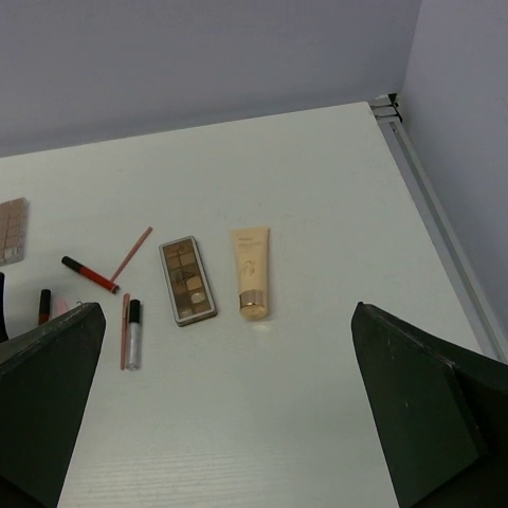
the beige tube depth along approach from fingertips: 29.2 cm.
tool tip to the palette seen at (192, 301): 37.9 cm.
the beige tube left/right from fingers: 3.3 cm right.
